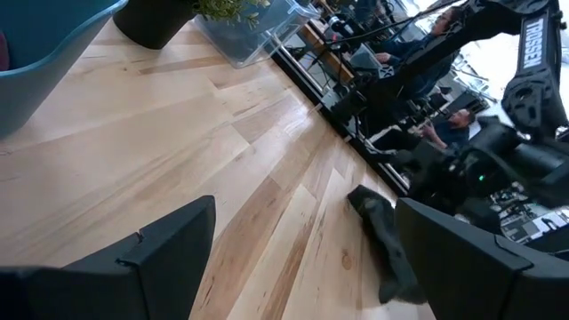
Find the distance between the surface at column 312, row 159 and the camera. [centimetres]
about 55 cm
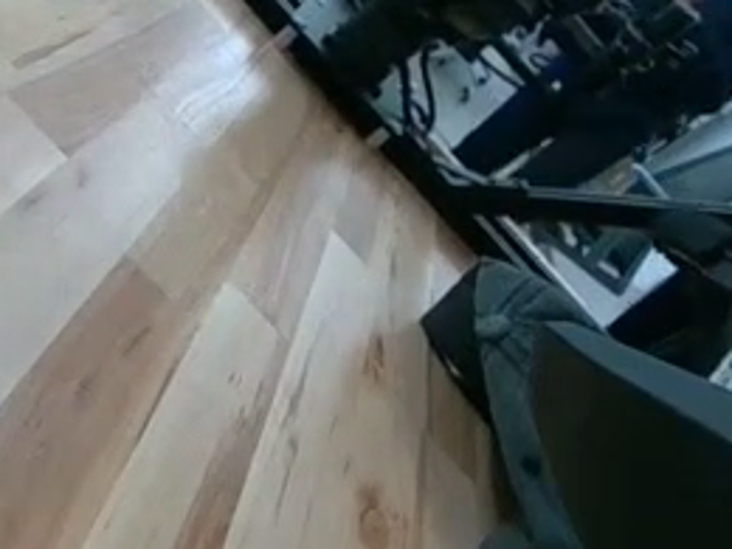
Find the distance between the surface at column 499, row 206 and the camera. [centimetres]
about 85 cm
